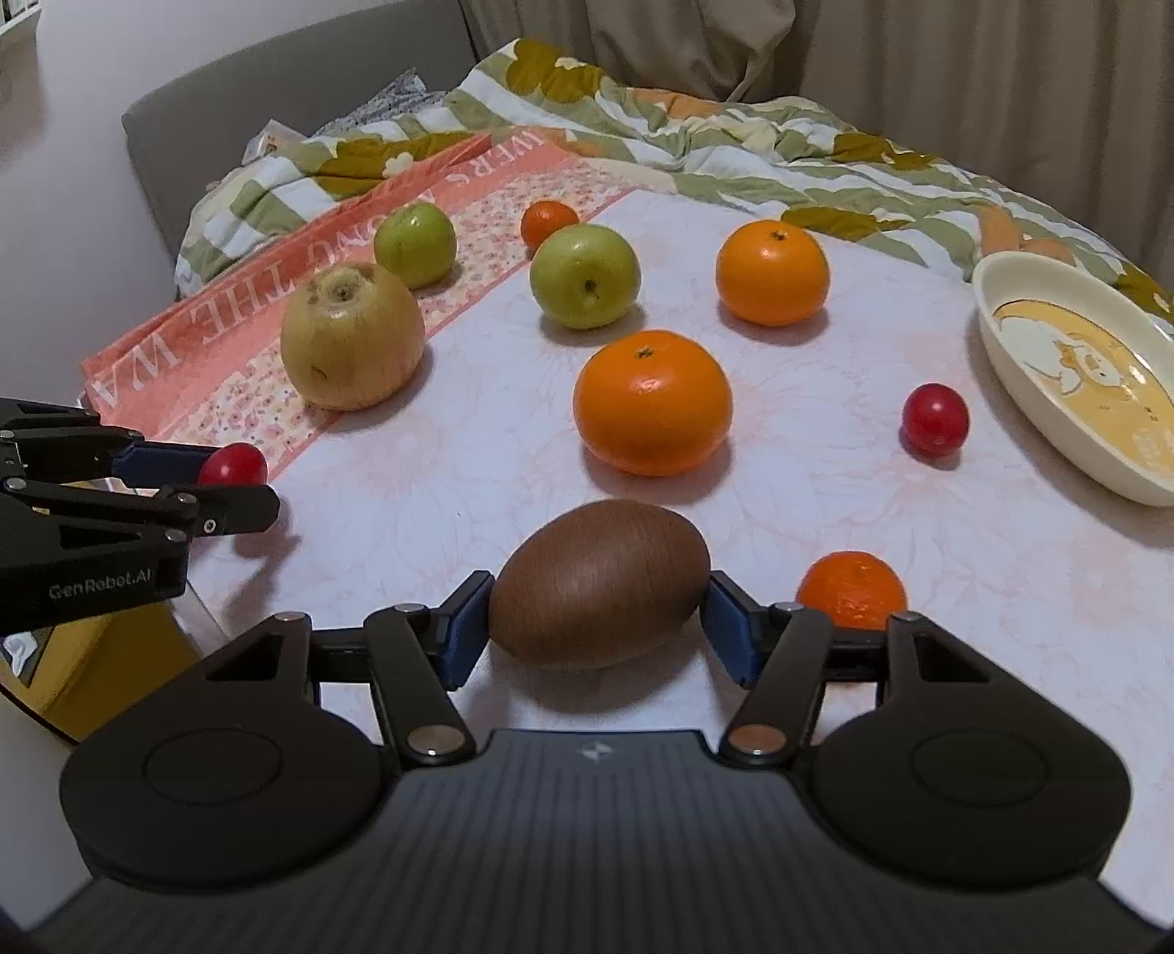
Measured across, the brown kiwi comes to 5.3 cm.
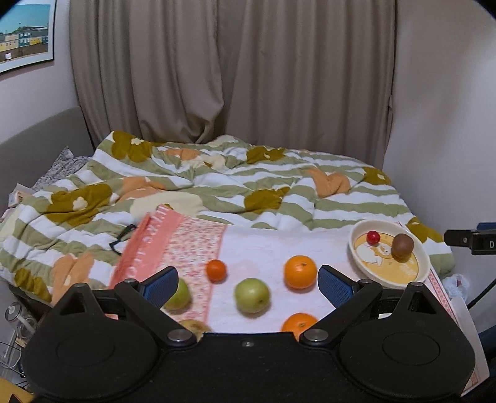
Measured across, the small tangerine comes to 3.7 cm.
